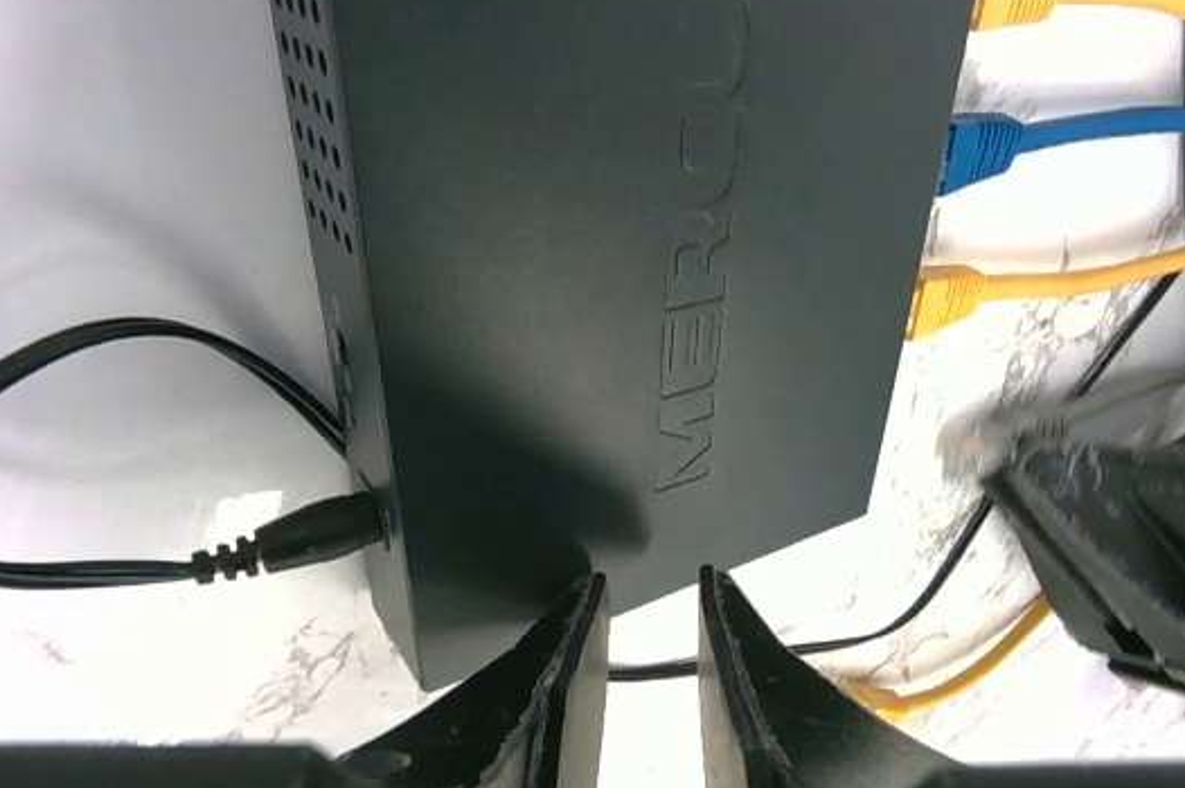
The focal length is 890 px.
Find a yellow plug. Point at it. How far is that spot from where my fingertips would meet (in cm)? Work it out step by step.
Where the fingertips would meet: at (645, 587), depth ≈ 14.9 cm
Yellow plug: at (949, 291), depth ≈ 18.1 cm
Ahead = object depth − fingertip depth = 18.1 − 14.9 = 3.2 cm
Right of the fingertips ≈ 6.2 cm
Down from the fingertips ≈ -5.7 cm
Straight-line distance = √(ahead² + right² + down²) = √(3.2² + 6.2² + (-5.7)²) = 9.0 cm
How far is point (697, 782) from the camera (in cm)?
25.7
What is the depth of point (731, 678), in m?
0.103
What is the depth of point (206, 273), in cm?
11.9
